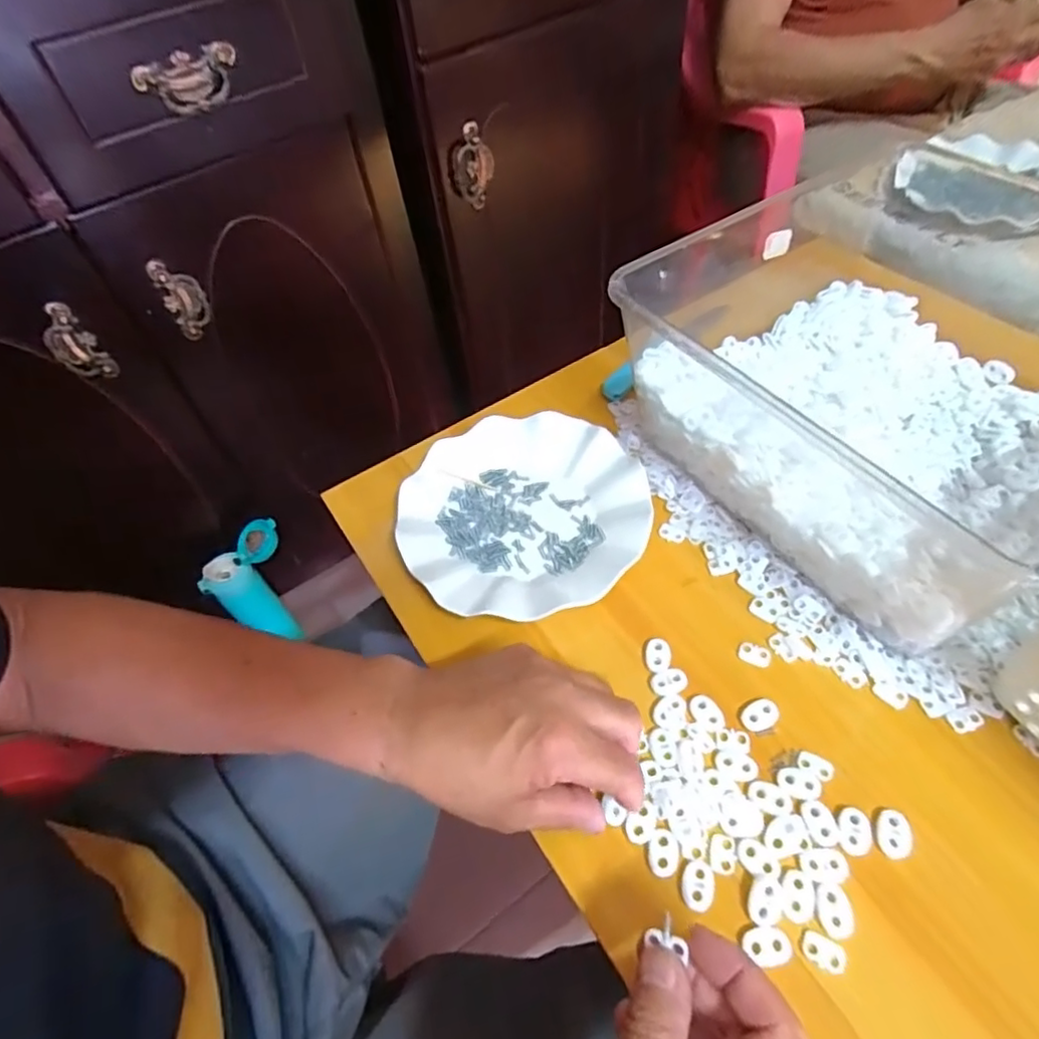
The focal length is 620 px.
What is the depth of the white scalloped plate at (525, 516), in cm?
46.6
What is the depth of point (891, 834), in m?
0.322
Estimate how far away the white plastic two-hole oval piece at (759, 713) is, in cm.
36.7
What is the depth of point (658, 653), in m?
0.394
